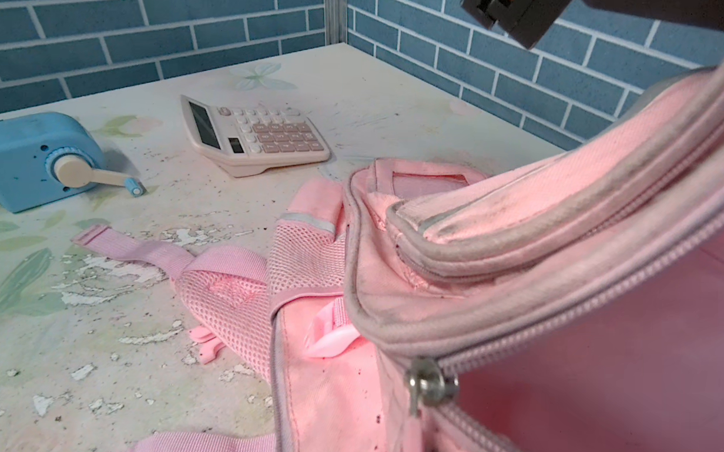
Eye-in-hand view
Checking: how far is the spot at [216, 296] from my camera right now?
30.7 centimeters
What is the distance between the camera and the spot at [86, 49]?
61.9 centimeters
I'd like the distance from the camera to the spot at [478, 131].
56.3 centimeters
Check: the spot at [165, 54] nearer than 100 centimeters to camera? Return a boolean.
true
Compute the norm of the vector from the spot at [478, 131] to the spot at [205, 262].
40.1 centimeters
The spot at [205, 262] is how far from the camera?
33.7 centimeters
